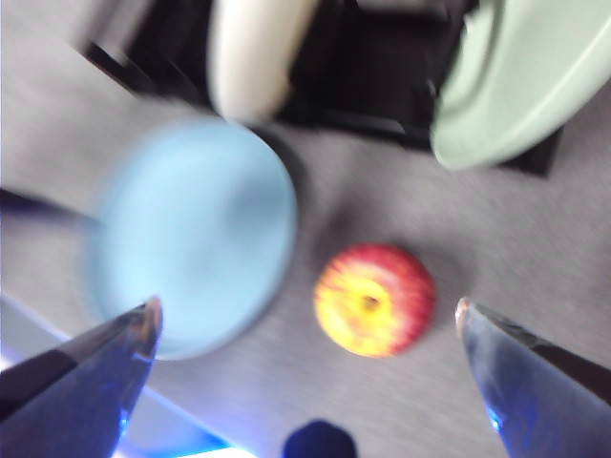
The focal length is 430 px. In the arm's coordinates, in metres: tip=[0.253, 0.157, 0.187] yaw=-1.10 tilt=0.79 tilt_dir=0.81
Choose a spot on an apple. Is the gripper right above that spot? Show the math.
Apple: pixel (374, 293)
Going straight down, the gripper lands at: (379, 348)
Offset right in the picture ≈ -0.001 m
Offset up in the picture ≈ 0.030 m
Picture right, in the arm's axes = (cos(yaw), sin(yaw)) = (cos(-1.10), sin(-1.10)) = (0.454, -0.891)
Picture up, in the arm's axes = (-sin(yaw), cos(yaw)) = (0.891, 0.454)
Move = offset right * picture right + offset up * picture up = -0.001 * (0.454, -0.891) + 0.030 * (0.891, 0.454) = (0.026, 0.015) m
Goal = tip + move = (0.253, 0.157) + (0.026, 0.015) = (0.279, 0.172) m
Length of the move = sqrt(0.026^2 + 0.015^2) = 0.030 m
Lined up (within 0.02 m)? 0.030 >= 0.02, so no
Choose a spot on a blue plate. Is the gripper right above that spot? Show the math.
Blue plate: pixel (196, 233)
Going straight down, the gripper lands at: (379, 348)
Offset right in the picture ≈ -0.163 m
Offset up in the picture ≈ 0.102 m
Picture right, in the arm's axes = (cos(yaw), sin(yaw)) = (cos(-1.10), sin(-1.10)) = (0.454, -0.891)
Picture up, in the arm's axes = (-sin(yaw), cos(yaw)) = (0.891, 0.454)
Move = offset right * picture right + offset up * picture up = -0.163 * (0.454, -0.891) + 0.102 * (0.891, 0.454) = (0.017, 0.192) m
Goal = tip + move = (0.253, 0.157) + (0.017, 0.192) = (0.270, 0.349) m
Length of the move = sqrt(0.017^2 + 0.192^2) = 0.193 m
Lined up (within 0.02 m)? 0.193 >= 0.02, so no
